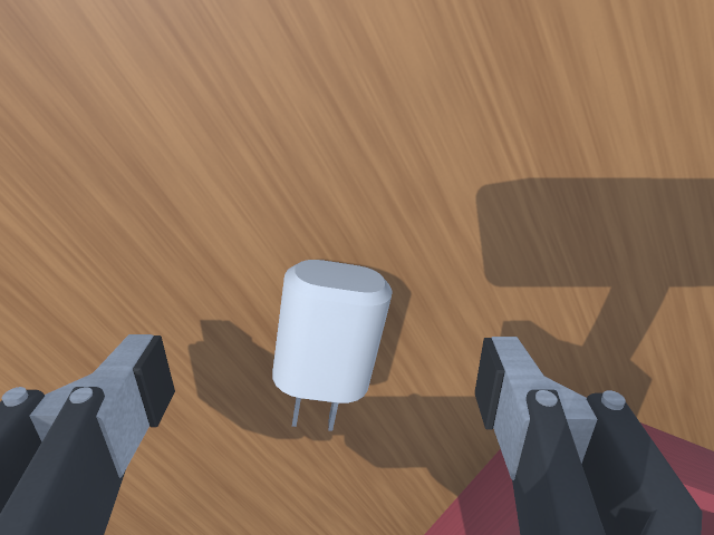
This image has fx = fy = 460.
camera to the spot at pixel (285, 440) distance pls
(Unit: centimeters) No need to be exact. ~18 centimeters.
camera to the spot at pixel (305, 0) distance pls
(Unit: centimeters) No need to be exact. ~11 centimeters.
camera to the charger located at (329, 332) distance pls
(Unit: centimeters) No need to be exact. ~13 centimeters.
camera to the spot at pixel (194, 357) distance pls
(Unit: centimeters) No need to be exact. ~16 centimeters.
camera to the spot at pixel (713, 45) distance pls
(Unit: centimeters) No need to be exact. ~12 centimeters.
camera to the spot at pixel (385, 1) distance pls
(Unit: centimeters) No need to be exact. ~11 centimeters.
